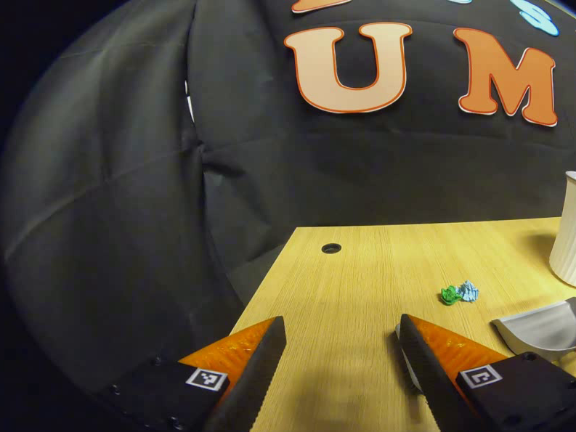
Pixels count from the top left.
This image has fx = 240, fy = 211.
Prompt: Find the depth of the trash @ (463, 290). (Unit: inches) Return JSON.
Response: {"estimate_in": 12.6}

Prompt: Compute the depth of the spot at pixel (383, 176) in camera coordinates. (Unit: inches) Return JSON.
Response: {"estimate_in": 22.1}

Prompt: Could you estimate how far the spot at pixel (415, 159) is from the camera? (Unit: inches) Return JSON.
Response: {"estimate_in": 20.1}

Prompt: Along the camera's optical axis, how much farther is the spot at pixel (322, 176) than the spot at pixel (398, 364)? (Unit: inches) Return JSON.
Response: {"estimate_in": 14.8}

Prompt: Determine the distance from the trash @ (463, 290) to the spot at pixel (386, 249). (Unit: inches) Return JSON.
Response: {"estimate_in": 9.4}

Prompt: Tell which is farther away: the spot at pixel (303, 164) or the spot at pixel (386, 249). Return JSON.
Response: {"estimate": "spot at pixel (303, 164)"}

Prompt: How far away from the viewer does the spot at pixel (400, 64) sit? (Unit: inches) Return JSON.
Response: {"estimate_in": 16.2}

